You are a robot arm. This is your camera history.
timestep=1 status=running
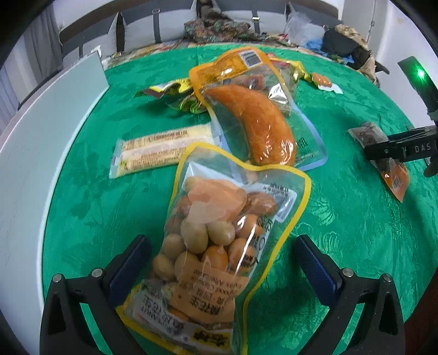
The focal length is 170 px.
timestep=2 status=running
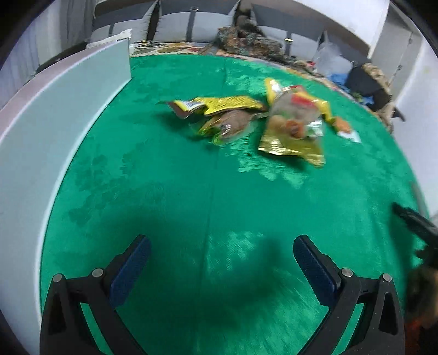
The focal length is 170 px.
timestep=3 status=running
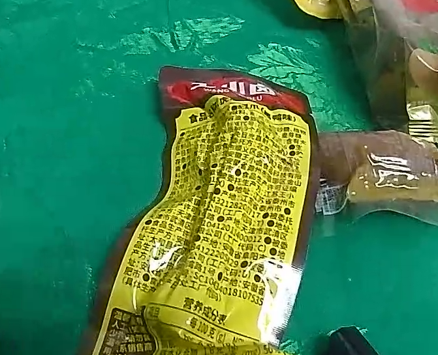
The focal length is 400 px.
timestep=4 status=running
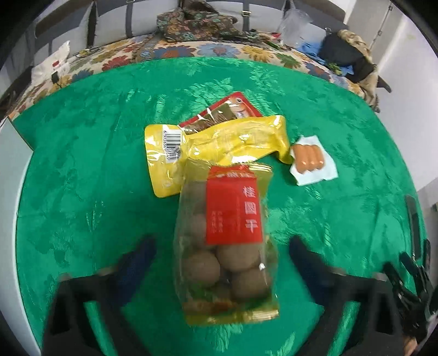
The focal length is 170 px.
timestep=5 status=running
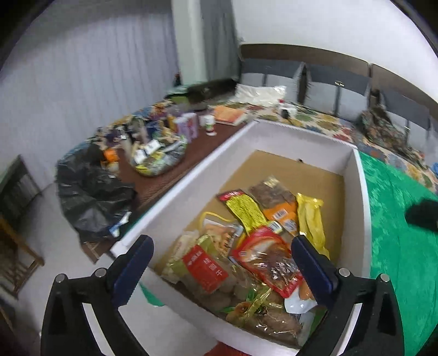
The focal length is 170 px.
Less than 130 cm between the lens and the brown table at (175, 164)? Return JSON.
{"answer": true}

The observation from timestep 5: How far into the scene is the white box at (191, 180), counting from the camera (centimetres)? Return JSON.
{"answer_cm": 29.3}

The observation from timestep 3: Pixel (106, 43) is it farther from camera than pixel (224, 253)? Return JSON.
{"answer": true}

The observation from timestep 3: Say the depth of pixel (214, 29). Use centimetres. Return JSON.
{"answer_cm": 22.5}

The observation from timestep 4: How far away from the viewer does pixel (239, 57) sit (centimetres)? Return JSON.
{"answer_cm": 50.3}

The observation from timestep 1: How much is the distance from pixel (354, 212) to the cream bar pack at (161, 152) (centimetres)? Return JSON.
{"answer_cm": 18.0}

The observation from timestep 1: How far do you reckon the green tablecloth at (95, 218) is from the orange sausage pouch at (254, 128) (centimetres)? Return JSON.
{"answer_cm": 15.6}

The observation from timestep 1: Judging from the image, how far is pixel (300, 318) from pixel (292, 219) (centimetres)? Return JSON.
{"answer_cm": 7.2}

